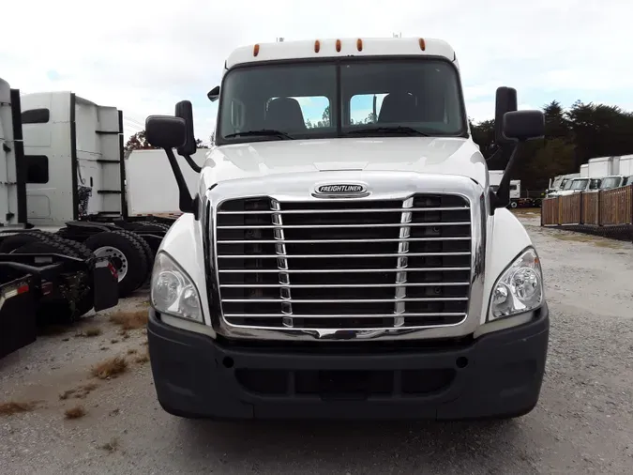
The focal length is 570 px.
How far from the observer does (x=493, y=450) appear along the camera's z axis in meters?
3.57

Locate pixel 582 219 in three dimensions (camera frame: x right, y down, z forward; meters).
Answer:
(10.34, -0.71, 22.25)

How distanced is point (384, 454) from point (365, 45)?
3.13 metres

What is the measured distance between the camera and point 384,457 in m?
3.48

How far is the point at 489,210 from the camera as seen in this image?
3.32 meters

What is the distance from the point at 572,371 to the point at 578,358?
437 millimetres

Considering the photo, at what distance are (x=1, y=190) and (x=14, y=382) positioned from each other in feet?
11.1

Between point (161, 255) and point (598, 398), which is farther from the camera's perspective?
point (598, 398)

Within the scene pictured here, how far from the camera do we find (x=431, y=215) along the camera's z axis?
308cm

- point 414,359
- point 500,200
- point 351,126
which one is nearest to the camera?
point 414,359

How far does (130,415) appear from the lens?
4.16 meters

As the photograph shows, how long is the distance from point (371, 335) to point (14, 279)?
4075 mm

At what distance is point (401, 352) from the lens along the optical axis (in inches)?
120

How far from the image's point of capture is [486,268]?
312 centimetres

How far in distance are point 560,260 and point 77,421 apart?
453 inches

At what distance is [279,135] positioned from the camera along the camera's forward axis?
4367 millimetres

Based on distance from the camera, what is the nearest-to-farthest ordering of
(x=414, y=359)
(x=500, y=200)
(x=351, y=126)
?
(x=414, y=359) → (x=500, y=200) → (x=351, y=126)

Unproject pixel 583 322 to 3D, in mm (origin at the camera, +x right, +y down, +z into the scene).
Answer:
(3190, 1013, 6840)

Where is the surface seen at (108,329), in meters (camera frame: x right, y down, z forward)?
(-2.40, 1.07, 6.61)

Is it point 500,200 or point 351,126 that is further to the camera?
point 351,126

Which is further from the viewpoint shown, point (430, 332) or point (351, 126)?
point (351, 126)

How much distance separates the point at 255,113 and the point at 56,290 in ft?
10.2

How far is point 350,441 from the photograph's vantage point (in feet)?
12.1
